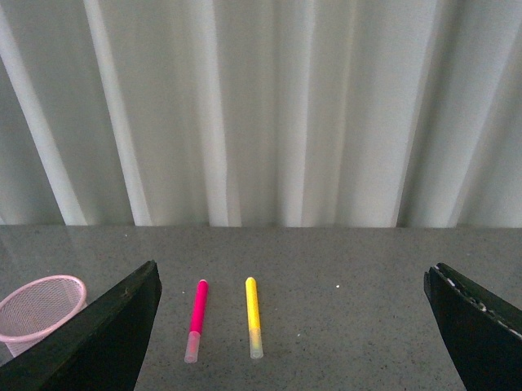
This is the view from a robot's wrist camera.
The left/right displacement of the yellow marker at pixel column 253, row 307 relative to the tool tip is 2.0cm left.
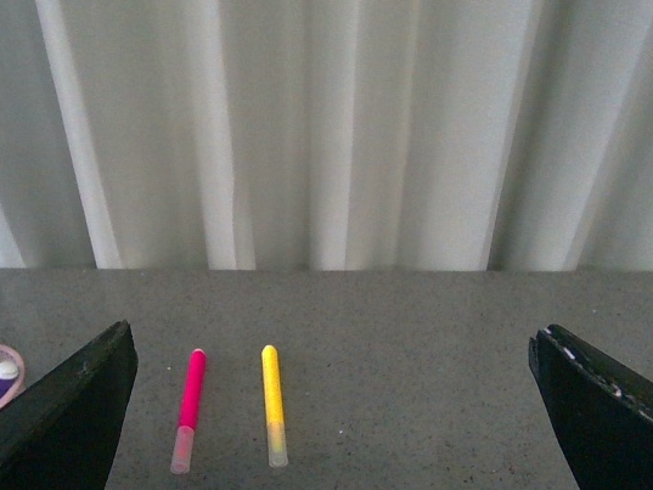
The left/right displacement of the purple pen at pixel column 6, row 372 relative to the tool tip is 21.7cm left.
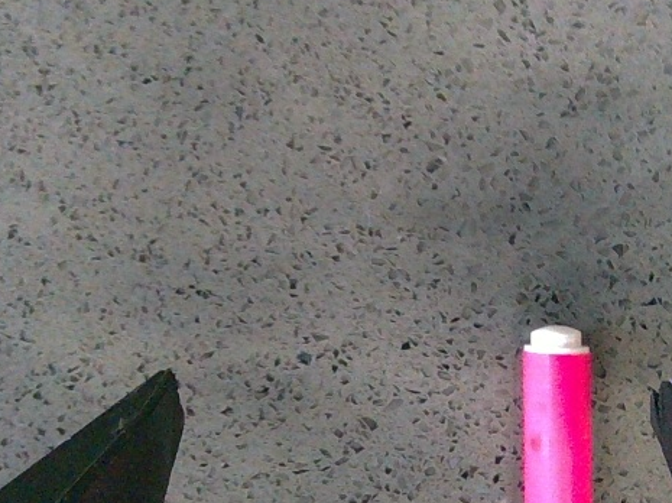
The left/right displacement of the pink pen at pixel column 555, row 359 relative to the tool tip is 3.7cm right.
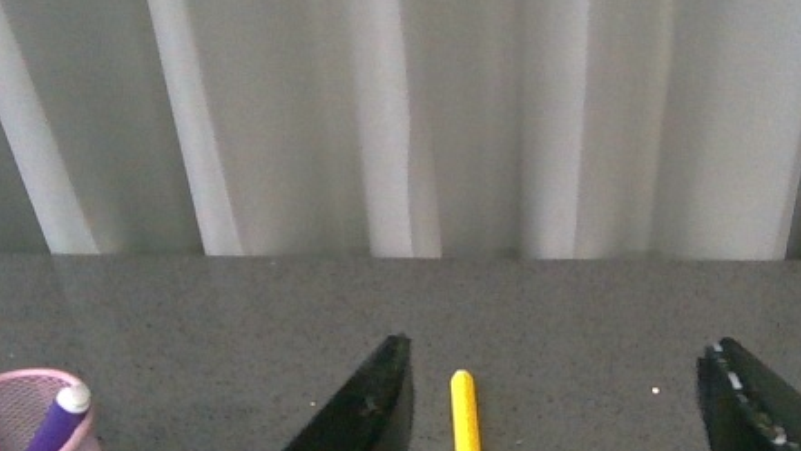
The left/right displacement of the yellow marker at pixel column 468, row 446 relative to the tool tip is 2.0cm left.
